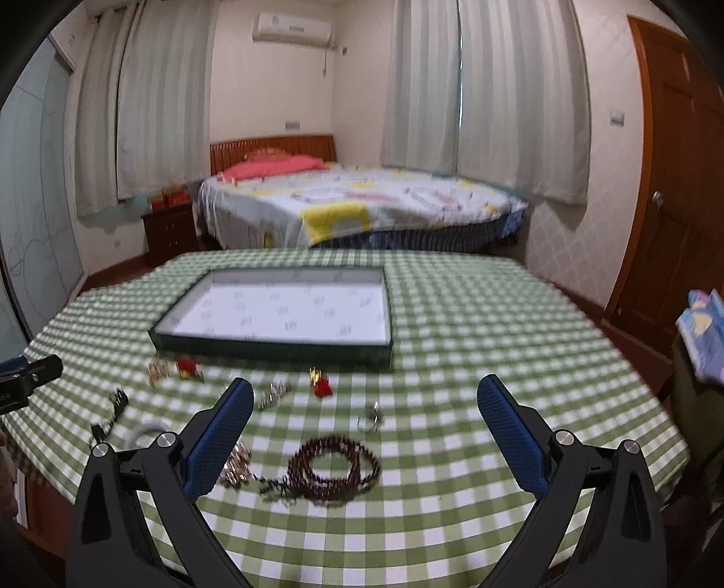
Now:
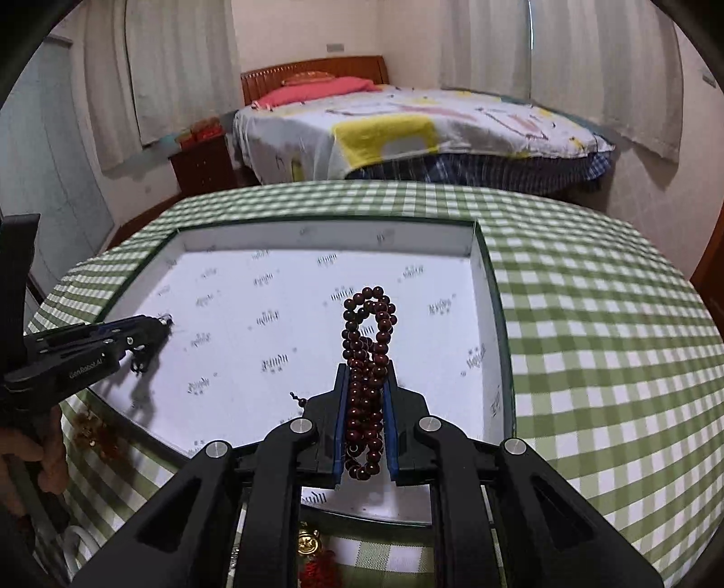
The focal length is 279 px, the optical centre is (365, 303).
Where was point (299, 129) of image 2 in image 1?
[272, 210]
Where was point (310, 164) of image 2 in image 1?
[281, 238]
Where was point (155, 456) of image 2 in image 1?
[225, 369]
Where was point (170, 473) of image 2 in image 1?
[237, 373]
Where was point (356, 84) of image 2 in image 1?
[308, 163]
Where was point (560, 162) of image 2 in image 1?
[473, 227]
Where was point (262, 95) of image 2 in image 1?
[227, 167]
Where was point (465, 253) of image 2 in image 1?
[379, 283]
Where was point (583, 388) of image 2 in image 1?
[438, 329]
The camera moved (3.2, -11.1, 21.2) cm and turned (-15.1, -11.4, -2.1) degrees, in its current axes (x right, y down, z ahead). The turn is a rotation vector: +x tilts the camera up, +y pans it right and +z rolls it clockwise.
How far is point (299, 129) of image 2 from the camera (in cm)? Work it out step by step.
Match in image 1: (272, 210)
Lens distortion: too large to triangulate
Depth by eye ≈ 52.6 cm
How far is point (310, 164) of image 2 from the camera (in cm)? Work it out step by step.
Match in image 1: (281, 238)
Lens distortion: too large to triangulate
Depth by eye ≈ 52.9 cm
